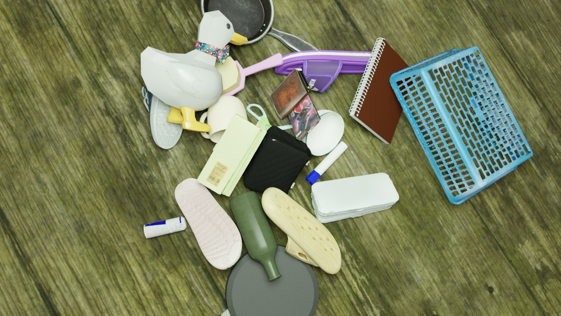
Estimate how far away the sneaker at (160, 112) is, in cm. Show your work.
Opposite edges: (146, 86), (167, 149)
True span across the line of sight ≈ 16.1 cm
Apparent span = sqrt((167 - 146)^2 + (149 - 86)^2) = 66 px
Focal length ≈ 400 px
Distance = focal length * true span / apparent span = 400 * 16.1 / 66 = 97.6 cm
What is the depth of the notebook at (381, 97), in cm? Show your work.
Opposite edges: (377, 38), (389, 143)
True span across the line of sight ≈ 26.6 cm
Apparent span = sqrt((389 - 377)^2 + (143 - 38)^2) = 106 px
Distance = focal length * true span / apparent span = 400 * 26.6 / 106 = 100.4 cm
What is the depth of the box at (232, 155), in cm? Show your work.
Opposite edges: (250, 122), (211, 190)
True span across the line of sight ≈ 18.3 cm
Apparent span = sqrt((250 - 211)^2 + (190 - 122)^2) = 78 px
Distance = focal length * true span / apparent span = 400 * 18.3 / 78 = 93.8 cm
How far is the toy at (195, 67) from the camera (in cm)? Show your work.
Opposite edges: (206, 12), (205, 132)
True span across the line of sight ≈ 26.6 cm
Apparent span = sqrt((206 - 205)^2 + (132 - 12)^2) = 120 px
Distance = focal length * true span / apparent span = 400 * 26.6 / 120 = 88.7 cm
